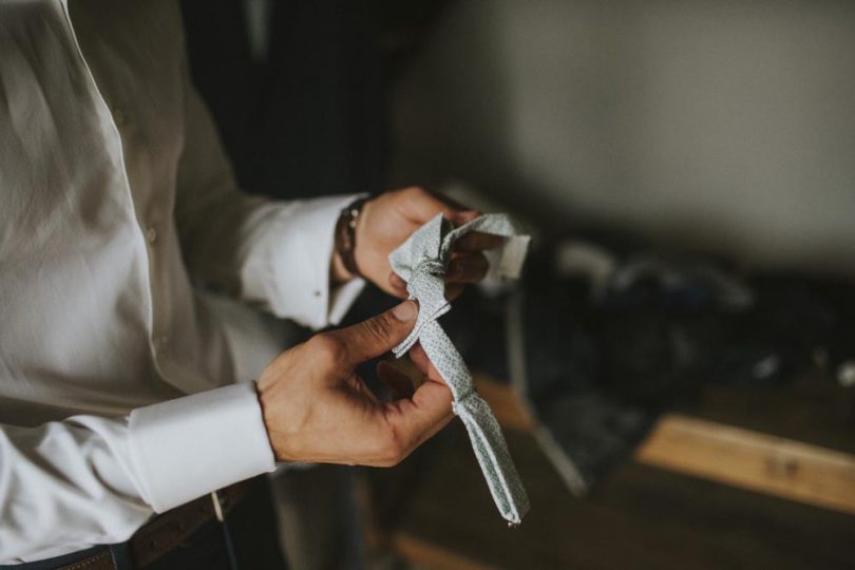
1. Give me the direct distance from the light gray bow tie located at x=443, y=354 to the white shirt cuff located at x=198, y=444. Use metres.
0.136 m or so.
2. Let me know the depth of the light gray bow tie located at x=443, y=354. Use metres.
The depth is 0.432 m.
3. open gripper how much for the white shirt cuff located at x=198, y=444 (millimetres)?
70 mm or so.
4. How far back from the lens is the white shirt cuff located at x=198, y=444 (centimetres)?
I'd say 43.8 cm.
